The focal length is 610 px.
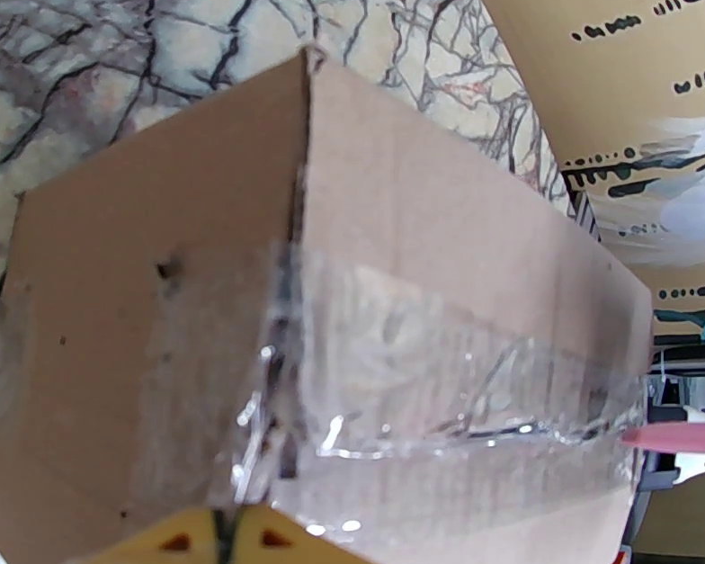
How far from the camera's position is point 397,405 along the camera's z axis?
10.5cm

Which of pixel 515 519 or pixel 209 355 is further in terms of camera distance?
pixel 515 519

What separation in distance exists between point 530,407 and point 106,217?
11.3 centimetres

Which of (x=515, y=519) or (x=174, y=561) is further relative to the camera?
(x=515, y=519)

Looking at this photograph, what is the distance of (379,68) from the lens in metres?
0.382

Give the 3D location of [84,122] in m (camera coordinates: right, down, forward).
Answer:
(-0.111, -0.067, 0.229)

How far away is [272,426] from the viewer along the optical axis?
8.6 cm

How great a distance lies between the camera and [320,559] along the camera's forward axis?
0.245ft

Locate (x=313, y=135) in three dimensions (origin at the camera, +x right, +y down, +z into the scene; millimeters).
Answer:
(-6, -23, 92)

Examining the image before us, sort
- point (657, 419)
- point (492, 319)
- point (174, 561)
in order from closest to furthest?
point (174, 561) < point (492, 319) < point (657, 419)

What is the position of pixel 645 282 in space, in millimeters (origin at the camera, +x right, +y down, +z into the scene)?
(401, 8, 730)

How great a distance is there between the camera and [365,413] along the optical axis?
99mm

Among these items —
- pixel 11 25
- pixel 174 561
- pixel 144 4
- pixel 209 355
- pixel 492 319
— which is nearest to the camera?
pixel 174 561

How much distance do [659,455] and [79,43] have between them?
0.470m

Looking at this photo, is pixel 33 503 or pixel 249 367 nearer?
pixel 249 367

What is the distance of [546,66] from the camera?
0.594 meters

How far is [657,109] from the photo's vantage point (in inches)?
22.15

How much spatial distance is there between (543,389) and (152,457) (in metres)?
0.096

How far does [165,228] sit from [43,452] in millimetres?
74

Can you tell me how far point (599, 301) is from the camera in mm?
176

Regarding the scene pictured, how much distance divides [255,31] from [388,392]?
25.8cm

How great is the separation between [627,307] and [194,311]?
16.2 centimetres

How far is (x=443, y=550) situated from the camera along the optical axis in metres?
0.120
